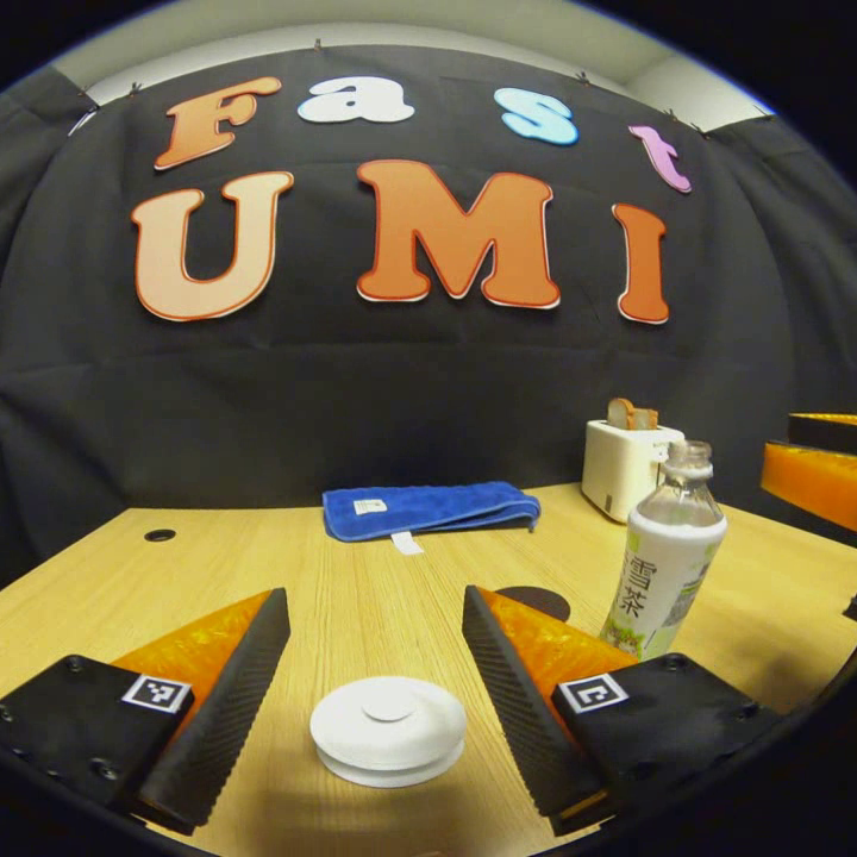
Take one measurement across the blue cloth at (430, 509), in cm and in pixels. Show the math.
Actual span: about 33.9 cm
Endpoints: (325, 516), (538, 503)
Span in the image = sqrt((538 - 325)^2 + (516 - 503)^2) = 213 px
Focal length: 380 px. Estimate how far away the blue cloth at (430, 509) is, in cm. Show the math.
Distance = focal length * actual span / span in the image = 380 * 33.9 / 213 = 60.5 cm
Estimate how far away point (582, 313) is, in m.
0.59
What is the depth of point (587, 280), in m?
0.57
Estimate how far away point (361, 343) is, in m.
0.62
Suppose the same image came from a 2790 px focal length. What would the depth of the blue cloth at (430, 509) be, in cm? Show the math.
Distance = focal length * actual span / span in the image = 2790 * 33.9 / 213 = 444.0 cm
